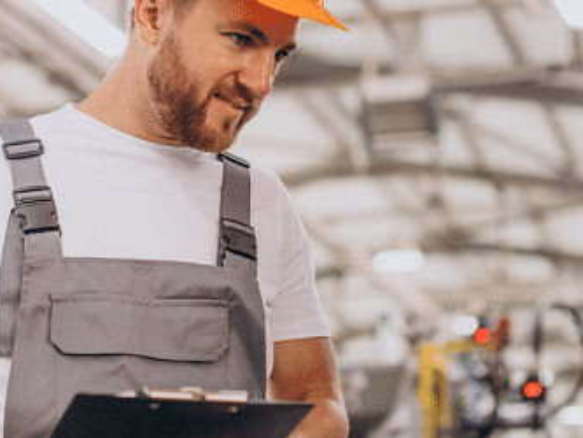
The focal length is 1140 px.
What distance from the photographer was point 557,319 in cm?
1828

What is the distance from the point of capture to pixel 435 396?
4.47 metres

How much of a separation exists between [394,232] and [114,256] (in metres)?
13.8

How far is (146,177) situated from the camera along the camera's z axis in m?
1.50

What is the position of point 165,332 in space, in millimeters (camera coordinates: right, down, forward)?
(-153, 137, 1381)

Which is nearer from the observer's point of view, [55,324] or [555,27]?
[55,324]

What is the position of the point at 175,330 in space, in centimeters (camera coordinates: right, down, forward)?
(-14, 13, 138)

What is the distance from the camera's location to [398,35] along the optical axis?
30.9 ft

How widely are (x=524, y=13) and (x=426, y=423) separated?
19.9 ft

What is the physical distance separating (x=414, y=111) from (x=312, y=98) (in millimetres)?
3939

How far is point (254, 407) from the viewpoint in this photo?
1139 millimetres

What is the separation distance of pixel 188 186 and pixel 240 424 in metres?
0.43

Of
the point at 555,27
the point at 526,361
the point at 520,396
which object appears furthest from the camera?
the point at 526,361

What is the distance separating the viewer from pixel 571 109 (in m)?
11.2

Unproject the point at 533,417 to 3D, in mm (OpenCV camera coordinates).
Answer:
(1075, 884, 5065)

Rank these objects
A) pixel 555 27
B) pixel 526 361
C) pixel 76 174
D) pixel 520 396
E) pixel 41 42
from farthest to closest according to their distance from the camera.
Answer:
pixel 526 361 > pixel 555 27 > pixel 41 42 > pixel 520 396 > pixel 76 174

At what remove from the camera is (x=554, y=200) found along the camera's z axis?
45.1ft

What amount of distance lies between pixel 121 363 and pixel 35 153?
0.96 feet

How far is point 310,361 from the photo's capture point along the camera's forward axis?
1.62 m

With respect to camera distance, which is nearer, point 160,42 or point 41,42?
point 160,42

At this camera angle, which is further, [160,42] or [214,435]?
[160,42]

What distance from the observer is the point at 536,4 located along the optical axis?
28.5 ft

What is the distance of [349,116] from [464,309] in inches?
252
